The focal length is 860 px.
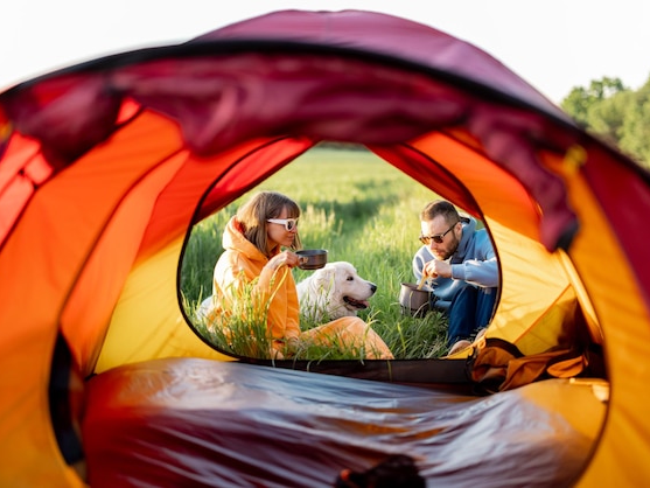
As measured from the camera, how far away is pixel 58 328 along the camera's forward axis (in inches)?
109

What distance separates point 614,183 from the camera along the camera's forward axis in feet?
6.46

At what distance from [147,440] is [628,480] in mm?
1359

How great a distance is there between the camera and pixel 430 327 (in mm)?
4439

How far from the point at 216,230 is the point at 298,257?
3317 millimetres

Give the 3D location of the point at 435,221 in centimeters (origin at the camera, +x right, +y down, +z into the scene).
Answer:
(54, -11, 419)

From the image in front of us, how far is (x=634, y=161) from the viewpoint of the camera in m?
1.95

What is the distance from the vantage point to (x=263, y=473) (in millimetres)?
2403

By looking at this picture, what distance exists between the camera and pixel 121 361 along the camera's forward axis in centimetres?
339

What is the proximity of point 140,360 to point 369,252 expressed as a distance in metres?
3.16

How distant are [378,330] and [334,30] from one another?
8.01 ft

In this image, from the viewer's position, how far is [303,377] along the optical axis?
10.5ft

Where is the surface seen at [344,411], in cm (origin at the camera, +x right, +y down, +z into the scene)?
(6, 55, 279)

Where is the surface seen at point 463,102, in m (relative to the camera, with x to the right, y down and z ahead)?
(0.31, -0.31, 1.88)

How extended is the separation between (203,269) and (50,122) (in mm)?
4250

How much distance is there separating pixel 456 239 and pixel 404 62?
8.10 ft

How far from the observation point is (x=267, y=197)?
152 inches

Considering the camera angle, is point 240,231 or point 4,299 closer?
point 4,299

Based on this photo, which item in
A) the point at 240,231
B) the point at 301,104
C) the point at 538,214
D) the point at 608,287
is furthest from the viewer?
the point at 240,231

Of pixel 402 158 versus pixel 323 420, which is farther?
pixel 402 158

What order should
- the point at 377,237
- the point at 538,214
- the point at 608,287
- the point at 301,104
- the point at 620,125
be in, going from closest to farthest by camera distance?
1. the point at 301,104
2. the point at 608,287
3. the point at 538,214
4. the point at 377,237
5. the point at 620,125

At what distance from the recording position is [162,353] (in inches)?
137

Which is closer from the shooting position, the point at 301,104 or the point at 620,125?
the point at 301,104
